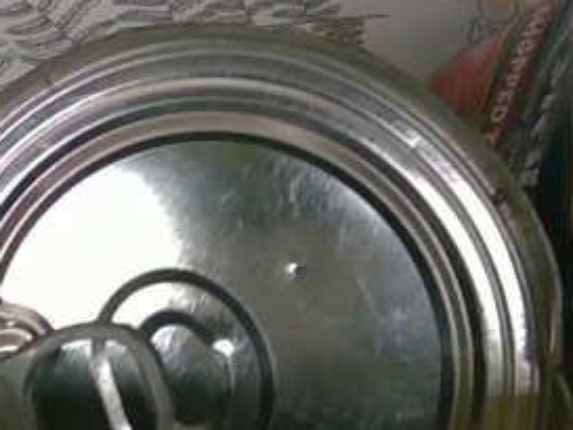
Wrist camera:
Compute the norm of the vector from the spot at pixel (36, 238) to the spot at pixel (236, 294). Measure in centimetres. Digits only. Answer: 2.6
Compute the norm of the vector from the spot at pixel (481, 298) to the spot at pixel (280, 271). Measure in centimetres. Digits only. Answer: 2.4
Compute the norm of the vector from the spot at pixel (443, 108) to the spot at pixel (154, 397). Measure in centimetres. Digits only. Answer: 5.0
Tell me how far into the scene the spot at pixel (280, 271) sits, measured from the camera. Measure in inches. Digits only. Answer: 4.0
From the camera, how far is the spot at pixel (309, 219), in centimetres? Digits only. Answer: 10.3
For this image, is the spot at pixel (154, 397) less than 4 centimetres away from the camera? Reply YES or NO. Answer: NO
